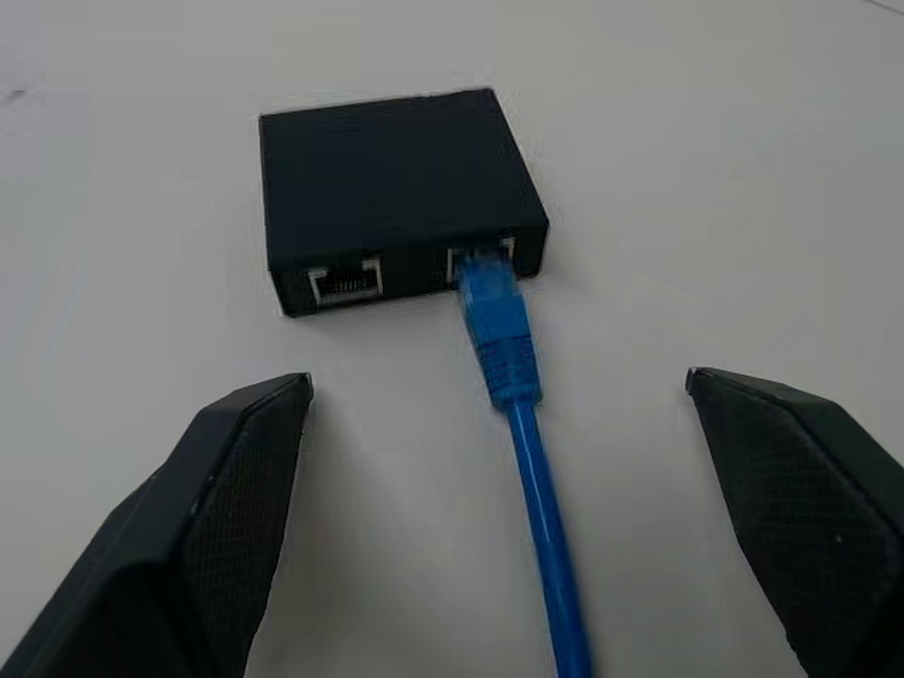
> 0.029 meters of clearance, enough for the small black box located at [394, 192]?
No.
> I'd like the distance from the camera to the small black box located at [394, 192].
Approximately 11.7 centimeters.
